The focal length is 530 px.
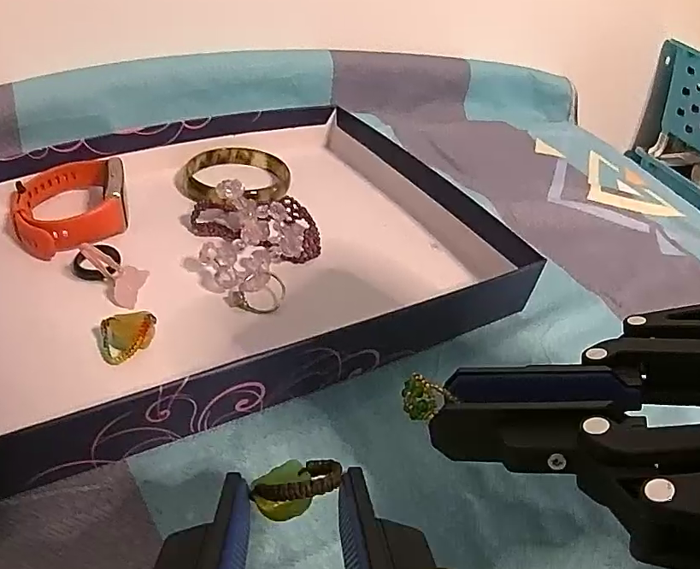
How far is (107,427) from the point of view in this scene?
13.7cm

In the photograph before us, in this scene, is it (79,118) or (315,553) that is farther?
(79,118)

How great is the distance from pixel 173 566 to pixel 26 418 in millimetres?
109

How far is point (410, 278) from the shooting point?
25.6 cm

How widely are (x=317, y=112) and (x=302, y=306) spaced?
6.61 inches

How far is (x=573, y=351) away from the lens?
238 mm

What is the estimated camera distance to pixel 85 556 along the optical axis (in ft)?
0.405

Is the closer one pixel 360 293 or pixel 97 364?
pixel 97 364

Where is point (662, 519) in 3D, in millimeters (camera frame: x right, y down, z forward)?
(66, 45, 86)

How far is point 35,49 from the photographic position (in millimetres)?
291

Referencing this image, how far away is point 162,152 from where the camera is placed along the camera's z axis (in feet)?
0.945

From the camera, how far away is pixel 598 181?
42.5 cm

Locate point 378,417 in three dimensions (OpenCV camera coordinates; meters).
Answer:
(0.011, 0.048, 0.187)

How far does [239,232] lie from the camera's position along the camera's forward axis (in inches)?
9.95

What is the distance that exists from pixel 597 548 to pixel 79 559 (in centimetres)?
17.4

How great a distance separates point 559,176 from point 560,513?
308 mm

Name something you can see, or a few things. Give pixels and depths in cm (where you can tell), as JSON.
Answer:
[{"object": "clear bead strand", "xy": [230, 255]}, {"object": "purple bead bracelet", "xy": [297, 225]}, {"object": "green stone", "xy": [293, 489], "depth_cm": 11.4}, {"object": "pink charm", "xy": [123, 289], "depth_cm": 20.3}]

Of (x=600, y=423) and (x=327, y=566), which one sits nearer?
(x=600, y=423)
